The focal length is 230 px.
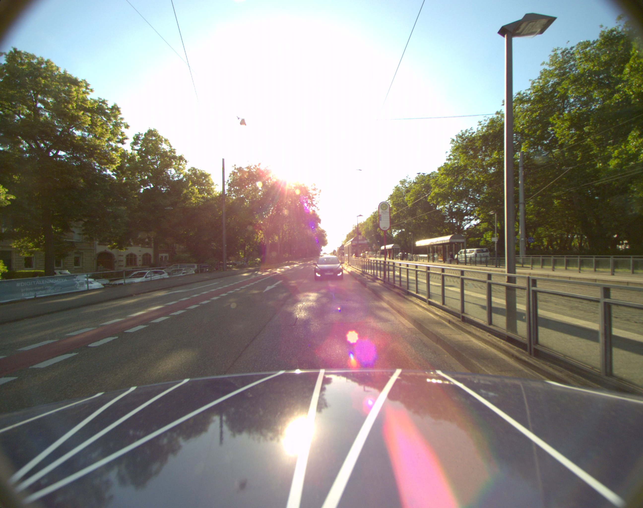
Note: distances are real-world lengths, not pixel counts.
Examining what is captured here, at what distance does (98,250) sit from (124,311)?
37429mm

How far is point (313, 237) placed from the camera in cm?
7302

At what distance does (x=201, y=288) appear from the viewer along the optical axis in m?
13.1

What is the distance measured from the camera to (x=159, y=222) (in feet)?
84.1

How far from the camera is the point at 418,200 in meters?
45.6

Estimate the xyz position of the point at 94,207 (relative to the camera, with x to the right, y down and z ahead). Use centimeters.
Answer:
(-1706, -367, 1685)

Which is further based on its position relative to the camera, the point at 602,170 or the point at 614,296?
the point at 602,170

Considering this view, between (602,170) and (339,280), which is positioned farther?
(602,170)

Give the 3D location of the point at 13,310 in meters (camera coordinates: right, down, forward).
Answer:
(-10.60, 1.84, 7.73)

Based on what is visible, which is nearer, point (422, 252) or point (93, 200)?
point (93, 200)

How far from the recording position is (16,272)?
2102 cm

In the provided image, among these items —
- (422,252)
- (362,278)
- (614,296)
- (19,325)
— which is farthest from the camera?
(422,252)

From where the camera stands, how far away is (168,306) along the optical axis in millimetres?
8336

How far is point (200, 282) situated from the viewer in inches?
603

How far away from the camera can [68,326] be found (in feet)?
20.1

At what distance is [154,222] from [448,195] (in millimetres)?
38563

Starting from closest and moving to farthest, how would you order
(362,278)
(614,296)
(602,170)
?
(614,296) < (362,278) < (602,170)

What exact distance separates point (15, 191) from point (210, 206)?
57.5 feet

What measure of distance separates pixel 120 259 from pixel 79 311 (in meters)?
38.3

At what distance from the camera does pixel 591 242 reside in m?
25.7

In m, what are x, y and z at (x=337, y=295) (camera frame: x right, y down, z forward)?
(0.58, 1.59, 9.24)

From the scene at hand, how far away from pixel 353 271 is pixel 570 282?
12130 millimetres

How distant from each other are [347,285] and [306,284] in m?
2.34
